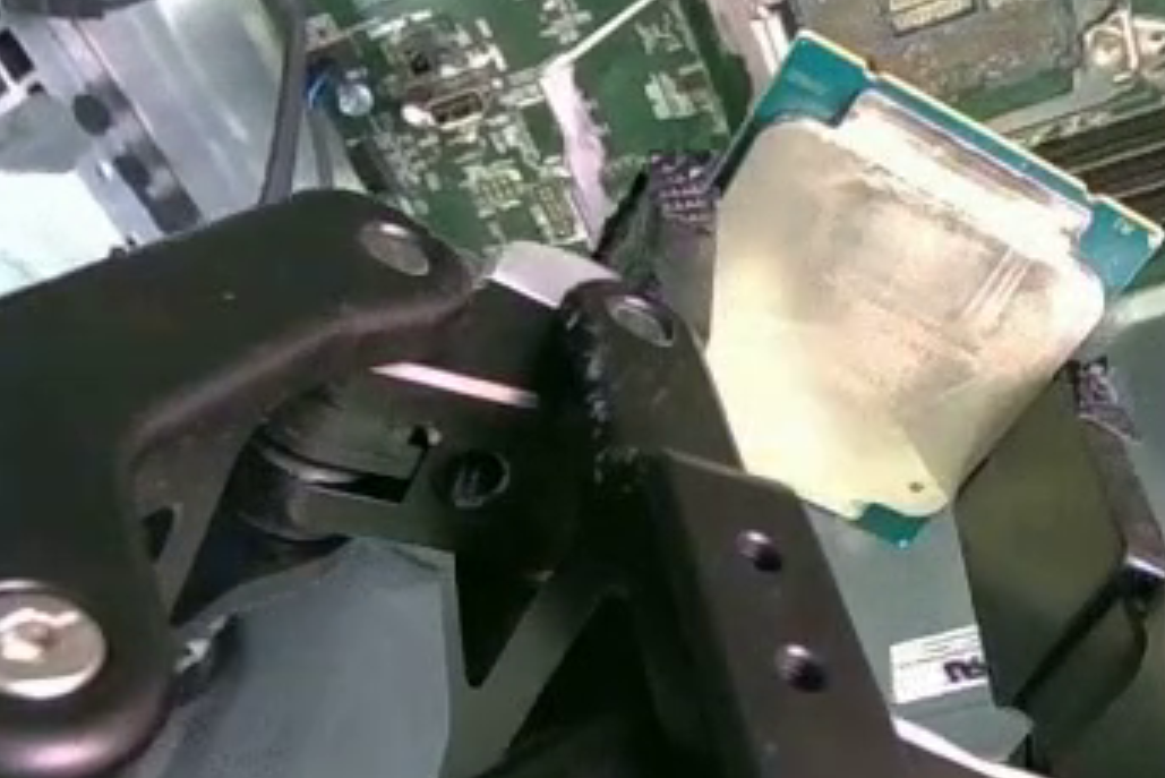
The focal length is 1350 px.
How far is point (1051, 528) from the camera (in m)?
0.139
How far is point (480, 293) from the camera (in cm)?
11.5
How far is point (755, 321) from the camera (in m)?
0.146
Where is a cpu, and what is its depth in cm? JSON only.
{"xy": [891, 287], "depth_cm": 14.4}
